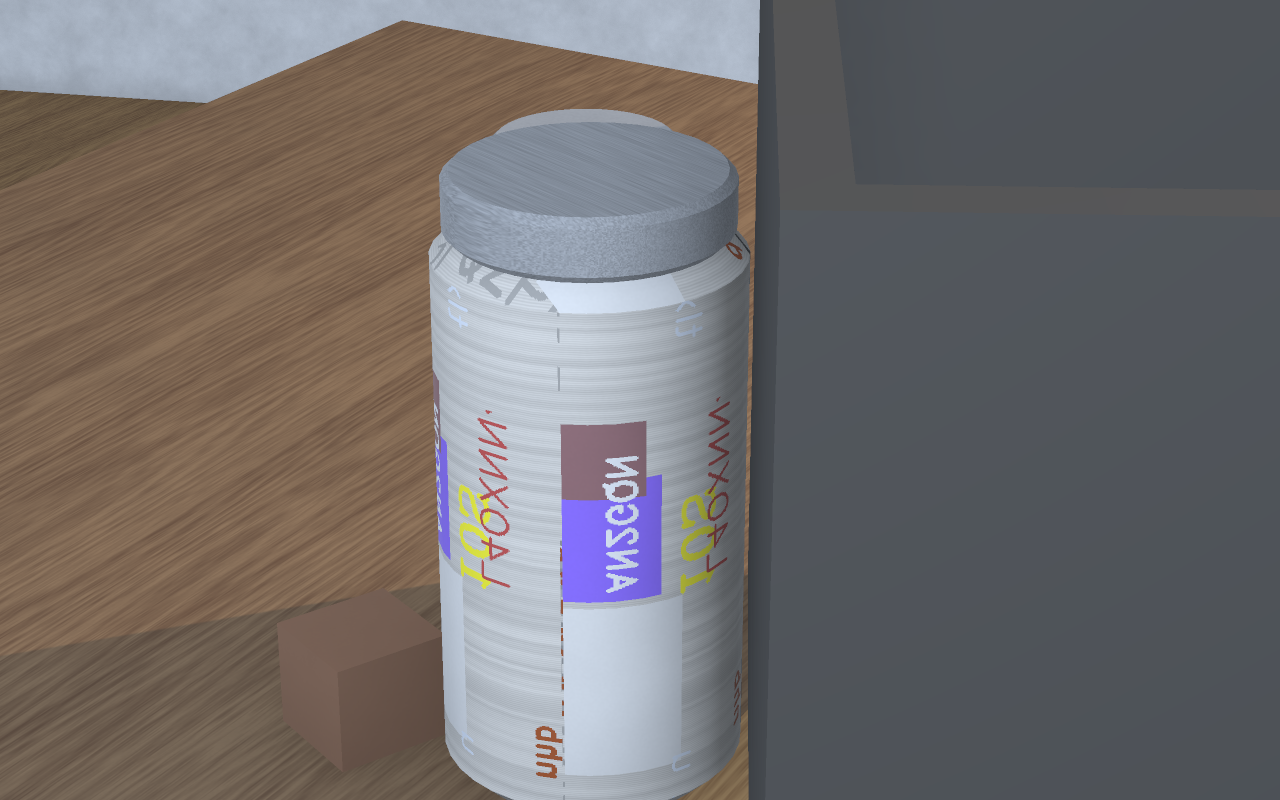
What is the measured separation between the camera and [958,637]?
1.285 ft

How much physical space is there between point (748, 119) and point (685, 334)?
530 mm

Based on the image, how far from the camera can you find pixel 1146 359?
372 mm

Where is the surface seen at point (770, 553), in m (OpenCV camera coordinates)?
(0.020, 0.023, 0.394)

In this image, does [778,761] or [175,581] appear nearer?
[778,761]

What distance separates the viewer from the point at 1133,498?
14.99 inches

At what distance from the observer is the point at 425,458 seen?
0.795 meters

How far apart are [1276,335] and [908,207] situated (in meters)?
0.055

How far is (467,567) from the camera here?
599 millimetres

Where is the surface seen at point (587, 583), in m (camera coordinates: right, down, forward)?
(-0.012, 0.041, 0.585)

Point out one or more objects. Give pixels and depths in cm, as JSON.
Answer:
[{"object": "jar", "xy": [590, 460], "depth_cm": 57.3}]

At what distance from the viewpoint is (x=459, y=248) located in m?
0.572

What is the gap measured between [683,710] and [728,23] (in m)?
3.316

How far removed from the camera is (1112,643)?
391mm

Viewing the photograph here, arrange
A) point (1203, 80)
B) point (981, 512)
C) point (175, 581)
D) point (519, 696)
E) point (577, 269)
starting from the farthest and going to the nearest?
1. point (175, 581)
2. point (1203, 80)
3. point (519, 696)
4. point (577, 269)
5. point (981, 512)

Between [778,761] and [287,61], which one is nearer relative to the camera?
[778,761]

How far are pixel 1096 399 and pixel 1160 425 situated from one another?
0.010m

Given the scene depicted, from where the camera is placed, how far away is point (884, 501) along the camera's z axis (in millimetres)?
383
